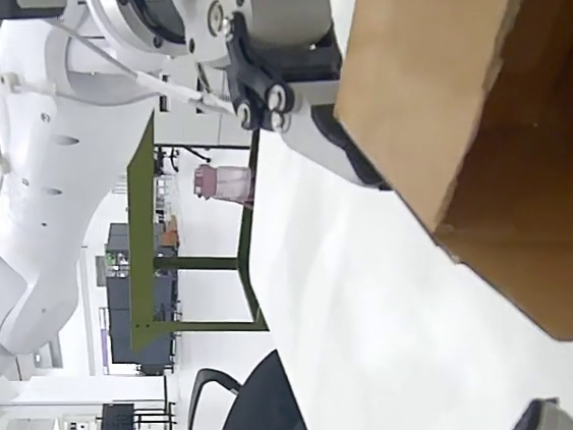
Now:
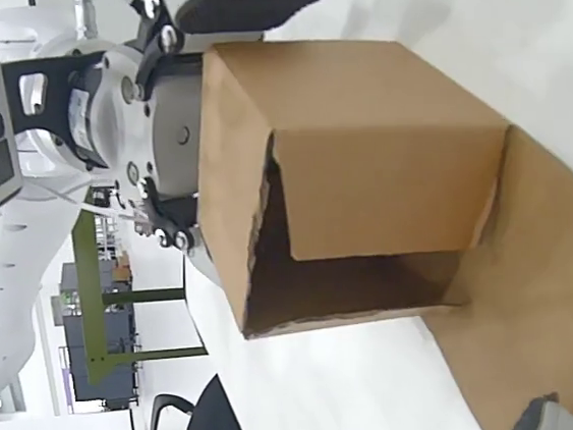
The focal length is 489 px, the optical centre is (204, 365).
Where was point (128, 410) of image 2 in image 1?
[163, 376]
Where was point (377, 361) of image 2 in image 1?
[544, 377]
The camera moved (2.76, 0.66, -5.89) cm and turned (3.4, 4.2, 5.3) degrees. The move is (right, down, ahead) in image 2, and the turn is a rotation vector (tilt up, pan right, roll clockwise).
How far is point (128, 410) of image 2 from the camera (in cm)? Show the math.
Match in image 1: (163, 376)
Lens distortion: small
Without the rotation = (163, 376) rotated by (-3.4, -4.2, -5.3) degrees = (129, 411)
Shift in x = 129 - 128 = 1 px, too small to triangulate
Depth ≈ 574.7 cm
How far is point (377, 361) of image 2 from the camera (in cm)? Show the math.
Match in image 1: (544, 377)
Lens distortion: too large to triangulate
Depth ≈ 24.6 cm
